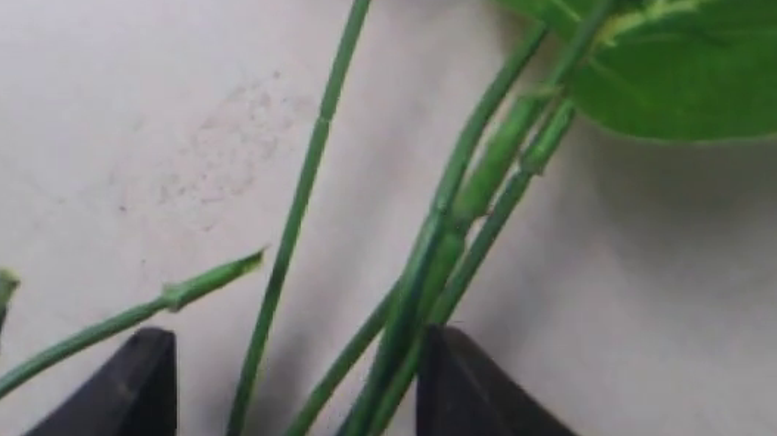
Q1. Lining up with the green leaf at (637,11) — what's the left/right and up/down move for the gripper? No need to be exact.
A1. Right 5 cm, up 6 cm

Q2. How far does the stems at (425,289) sit from the gripper fingertips? No need to be exact.
A2. 3 cm

Q3. Estimate how far from the lens the green leaf at (637,11) is. No need to be exact.
A3. 11 cm

